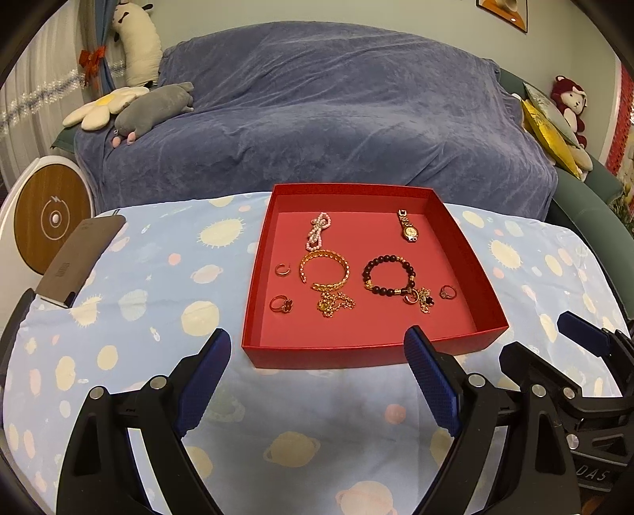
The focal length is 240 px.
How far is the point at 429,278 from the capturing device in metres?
0.28

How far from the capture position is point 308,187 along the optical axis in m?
0.34

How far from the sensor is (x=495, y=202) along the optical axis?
77.3cm

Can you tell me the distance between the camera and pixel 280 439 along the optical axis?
164mm

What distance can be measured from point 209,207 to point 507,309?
1.541 feet

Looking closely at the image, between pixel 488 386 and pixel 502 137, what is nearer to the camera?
pixel 488 386

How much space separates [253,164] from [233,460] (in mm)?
797

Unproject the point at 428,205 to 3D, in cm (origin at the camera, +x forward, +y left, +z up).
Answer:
(34.7, -17.1, 9.5)

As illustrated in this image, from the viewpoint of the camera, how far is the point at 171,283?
0.878ft

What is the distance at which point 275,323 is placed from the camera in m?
0.24

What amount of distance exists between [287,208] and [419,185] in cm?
60.6

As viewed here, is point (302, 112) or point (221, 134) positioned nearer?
point (221, 134)

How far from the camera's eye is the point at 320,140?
712mm

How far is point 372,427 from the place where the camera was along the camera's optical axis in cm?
17.2

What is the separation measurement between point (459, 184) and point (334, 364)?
841 millimetres

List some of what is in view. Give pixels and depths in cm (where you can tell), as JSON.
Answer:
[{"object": "red shallow box", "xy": [359, 351], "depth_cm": 17.8}, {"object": "blue-grey throw", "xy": [325, 119], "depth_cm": 72.4}, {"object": "dark beaded bracelet", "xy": [390, 275]}, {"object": "flower-shaped cushion", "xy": [101, 109]}, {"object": "yellow cushion", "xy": [549, 133]}, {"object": "gold bangle", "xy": [327, 271]}]

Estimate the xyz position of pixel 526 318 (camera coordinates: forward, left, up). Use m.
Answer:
(0.236, -0.279, -0.070)

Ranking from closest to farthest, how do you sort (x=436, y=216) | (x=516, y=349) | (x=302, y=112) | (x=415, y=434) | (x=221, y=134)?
(x=516, y=349) < (x=415, y=434) < (x=436, y=216) < (x=221, y=134) < (x=302, y=112)
